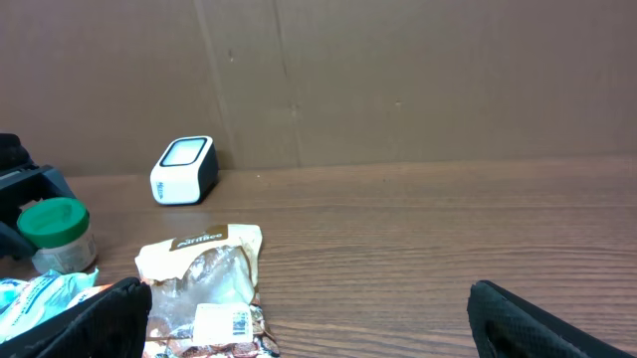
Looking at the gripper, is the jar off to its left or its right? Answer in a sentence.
The jar lies to the gripper's left.
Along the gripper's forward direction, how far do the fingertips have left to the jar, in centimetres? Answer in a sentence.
To be level with the jar, the gripper must still advance 26 cm.
